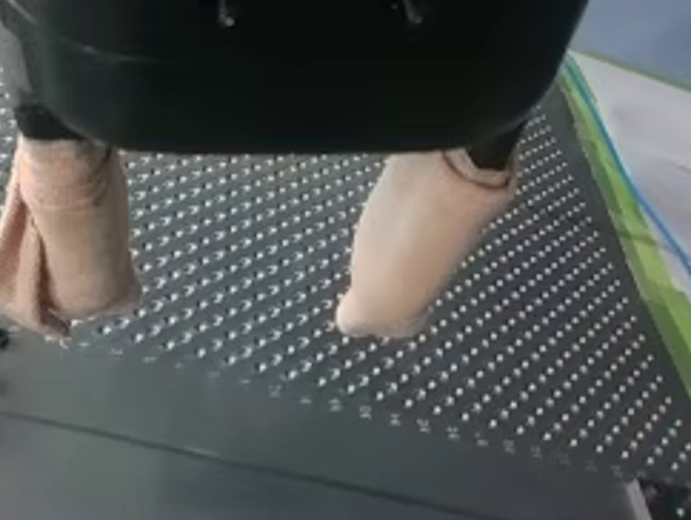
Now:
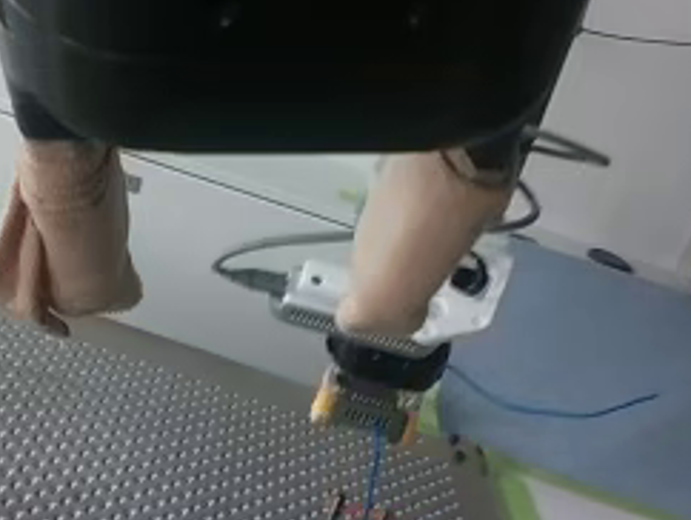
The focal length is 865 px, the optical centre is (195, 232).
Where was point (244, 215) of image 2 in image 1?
out of view
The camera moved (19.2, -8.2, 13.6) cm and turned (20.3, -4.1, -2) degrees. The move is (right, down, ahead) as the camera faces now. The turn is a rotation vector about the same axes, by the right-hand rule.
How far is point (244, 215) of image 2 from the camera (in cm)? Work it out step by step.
In image 1: out of view, so can't triangulate
Depth by eye ~ 132.8 cm
